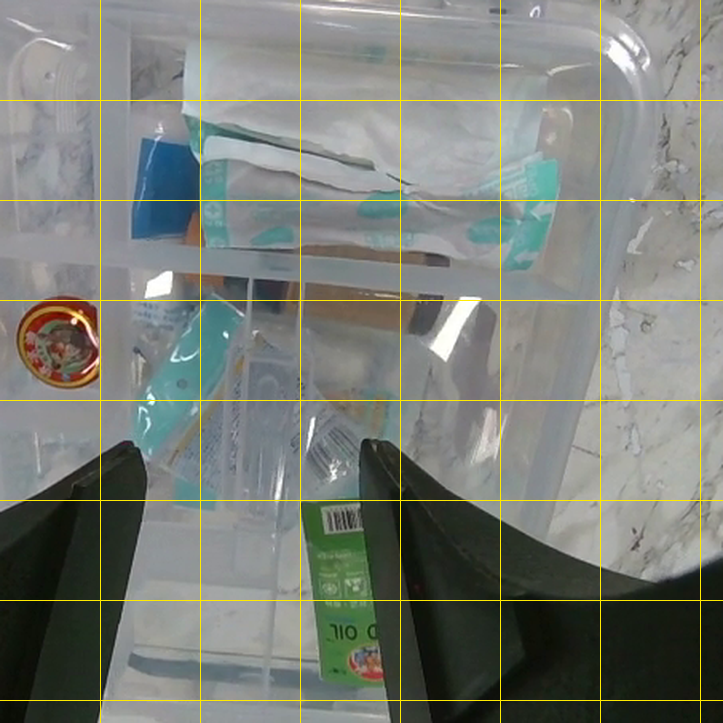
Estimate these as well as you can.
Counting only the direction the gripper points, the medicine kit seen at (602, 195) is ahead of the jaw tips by 1.6 inches.
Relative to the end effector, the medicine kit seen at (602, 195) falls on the right.
